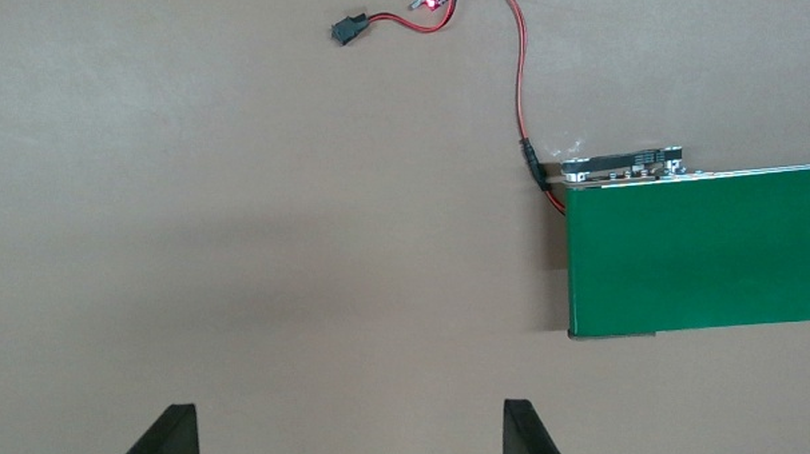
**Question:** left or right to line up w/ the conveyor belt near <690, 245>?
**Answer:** Right

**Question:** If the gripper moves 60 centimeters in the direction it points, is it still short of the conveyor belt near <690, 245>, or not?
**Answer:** No

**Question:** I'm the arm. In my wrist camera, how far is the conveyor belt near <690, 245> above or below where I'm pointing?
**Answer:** 0.9 centimeters up

